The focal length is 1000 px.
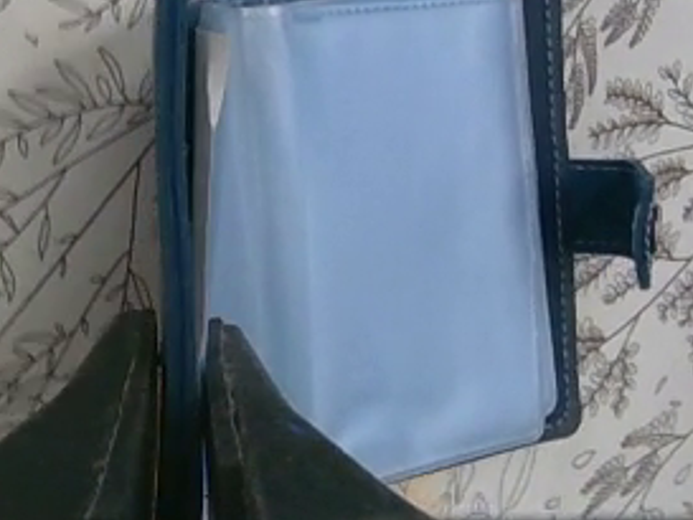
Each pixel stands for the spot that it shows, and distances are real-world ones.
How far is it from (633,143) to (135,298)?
0.128 metres

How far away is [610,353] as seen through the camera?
25.2cm

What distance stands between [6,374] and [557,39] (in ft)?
0.435

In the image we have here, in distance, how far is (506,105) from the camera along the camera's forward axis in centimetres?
21.0

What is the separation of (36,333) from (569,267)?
114 millimetres

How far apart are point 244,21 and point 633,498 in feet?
0.534

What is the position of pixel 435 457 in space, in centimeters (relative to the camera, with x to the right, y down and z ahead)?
(1.7, 4.0, 20.7)

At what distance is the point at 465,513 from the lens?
0.769 ft

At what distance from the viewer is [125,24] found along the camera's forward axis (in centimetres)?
17.0

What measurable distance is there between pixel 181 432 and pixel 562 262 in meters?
0.124

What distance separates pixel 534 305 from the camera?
0.711 ft

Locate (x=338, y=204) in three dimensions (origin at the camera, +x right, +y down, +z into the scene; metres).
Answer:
(-0.002, -0.011, 0.189)

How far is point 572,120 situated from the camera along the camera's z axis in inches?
9.16

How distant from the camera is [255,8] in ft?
0.574

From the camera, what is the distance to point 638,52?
24.1cm

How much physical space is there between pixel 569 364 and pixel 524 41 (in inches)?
2.75

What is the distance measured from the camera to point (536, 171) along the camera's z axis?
0.215m

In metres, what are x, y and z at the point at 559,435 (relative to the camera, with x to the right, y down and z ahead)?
(0.045, 0.038, 0.227)
